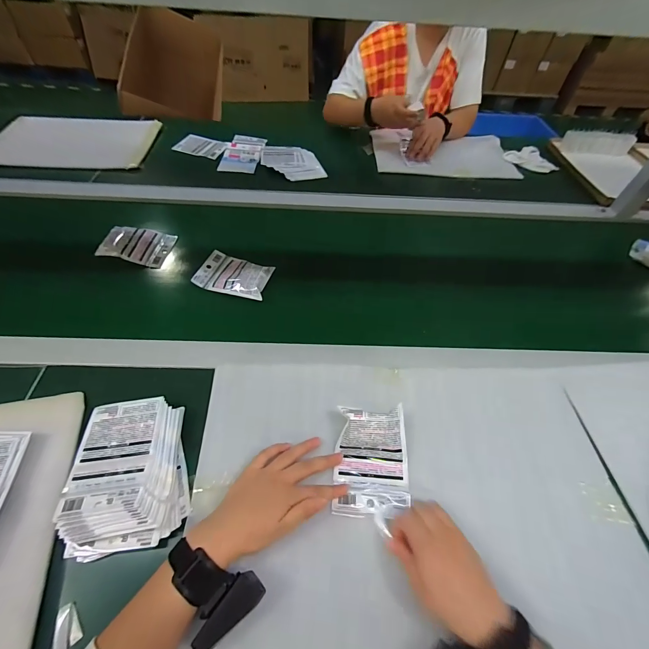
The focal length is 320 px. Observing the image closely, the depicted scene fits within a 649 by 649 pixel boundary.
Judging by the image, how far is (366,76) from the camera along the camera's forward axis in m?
0.971

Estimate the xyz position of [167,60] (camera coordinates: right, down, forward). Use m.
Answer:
(-0.615, -1.036, 1.272)

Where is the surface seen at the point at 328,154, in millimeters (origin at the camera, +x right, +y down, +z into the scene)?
(15, -629, 1197)

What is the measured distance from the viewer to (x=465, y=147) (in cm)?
95.3

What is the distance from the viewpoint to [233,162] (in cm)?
88.2

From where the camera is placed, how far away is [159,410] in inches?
17.42

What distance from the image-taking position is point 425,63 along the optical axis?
99.6 cm

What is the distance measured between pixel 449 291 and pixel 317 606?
67.7cm

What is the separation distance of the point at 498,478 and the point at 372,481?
6.75 inches

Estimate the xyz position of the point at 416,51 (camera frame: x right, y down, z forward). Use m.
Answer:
(0.276, -0.824, 0.978)

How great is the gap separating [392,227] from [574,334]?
48.7 centimetres

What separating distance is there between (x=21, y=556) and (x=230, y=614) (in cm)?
26.7

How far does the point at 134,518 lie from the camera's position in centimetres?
35.4

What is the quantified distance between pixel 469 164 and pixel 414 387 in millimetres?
750

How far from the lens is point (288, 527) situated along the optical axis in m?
0.353

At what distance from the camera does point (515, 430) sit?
0.459m

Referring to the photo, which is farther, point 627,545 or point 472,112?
point 472,112

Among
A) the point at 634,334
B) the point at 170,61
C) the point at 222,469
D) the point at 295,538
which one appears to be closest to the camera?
the point at 295,538

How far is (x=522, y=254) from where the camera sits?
2.295 feet

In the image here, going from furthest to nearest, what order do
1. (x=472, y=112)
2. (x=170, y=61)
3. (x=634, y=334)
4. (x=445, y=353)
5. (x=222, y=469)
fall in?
(x=170, y=61), (x=472, y=112), (x=634, y=334), (x=445, y=353), (x=222, y=469)

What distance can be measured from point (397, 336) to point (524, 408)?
1.363 feet

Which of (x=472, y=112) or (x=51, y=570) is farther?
(x=472, y=112)

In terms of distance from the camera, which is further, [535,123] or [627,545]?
[535,123]
